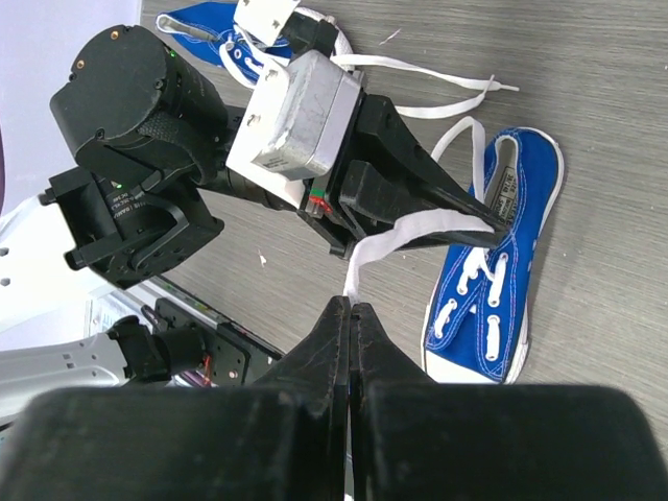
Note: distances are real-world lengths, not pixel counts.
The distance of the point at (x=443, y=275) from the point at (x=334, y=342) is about 11.8 inches.
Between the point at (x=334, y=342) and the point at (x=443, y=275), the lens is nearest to the point at (x=334, y=342).
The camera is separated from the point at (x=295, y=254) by 21.1 inches.
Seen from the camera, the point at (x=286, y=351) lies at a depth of 22.1 inches.
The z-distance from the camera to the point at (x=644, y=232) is 12.8 inches.
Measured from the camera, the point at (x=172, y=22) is 20.2 inches away.
